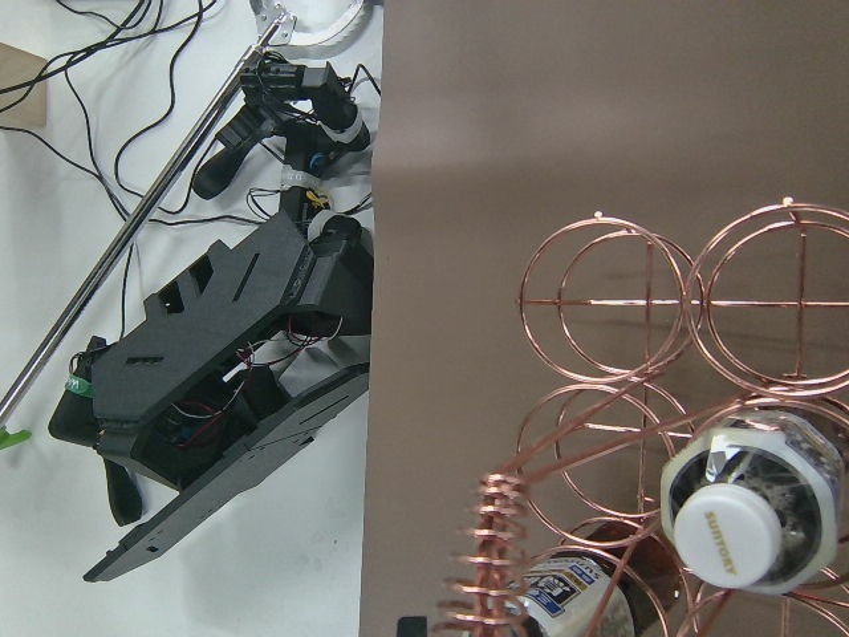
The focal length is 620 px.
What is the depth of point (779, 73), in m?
0.408
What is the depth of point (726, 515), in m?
0.228
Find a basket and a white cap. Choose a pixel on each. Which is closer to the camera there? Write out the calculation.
Basket: pixel (490, 550), depth: about 27.9 cm
White cap: pixel (732, 522), depth: about 22.7 cm
Compare the depths: 22.7 < 27.9
Closer: white cap
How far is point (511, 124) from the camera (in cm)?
48.0
